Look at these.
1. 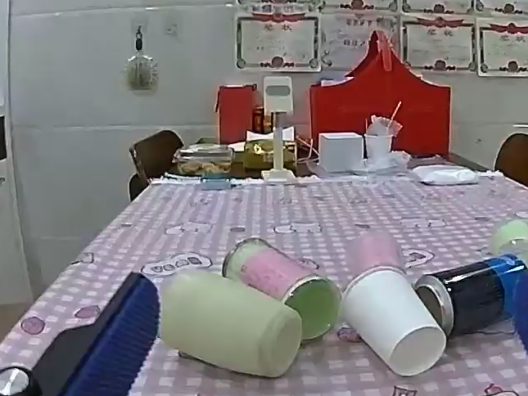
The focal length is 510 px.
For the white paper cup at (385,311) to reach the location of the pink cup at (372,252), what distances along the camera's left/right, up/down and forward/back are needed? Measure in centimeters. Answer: left by 0.2, up by 2.1, forward by 13.8
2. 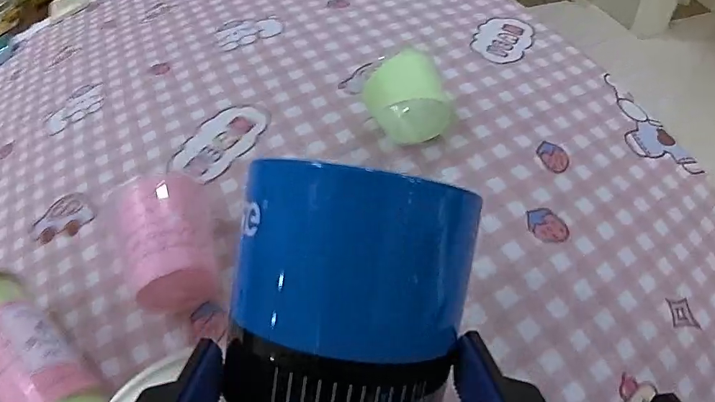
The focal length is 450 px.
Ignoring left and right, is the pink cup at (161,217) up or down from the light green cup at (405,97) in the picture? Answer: down
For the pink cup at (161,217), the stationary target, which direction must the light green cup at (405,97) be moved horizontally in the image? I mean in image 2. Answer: left
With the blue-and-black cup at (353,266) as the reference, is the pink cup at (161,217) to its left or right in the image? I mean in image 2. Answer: left
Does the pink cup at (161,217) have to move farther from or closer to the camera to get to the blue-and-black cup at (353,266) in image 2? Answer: closer
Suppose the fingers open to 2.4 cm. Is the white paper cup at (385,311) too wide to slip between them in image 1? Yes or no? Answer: Yes.
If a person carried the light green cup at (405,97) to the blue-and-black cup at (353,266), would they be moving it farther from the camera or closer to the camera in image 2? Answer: closer
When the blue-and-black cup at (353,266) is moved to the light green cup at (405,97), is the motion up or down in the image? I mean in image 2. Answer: up
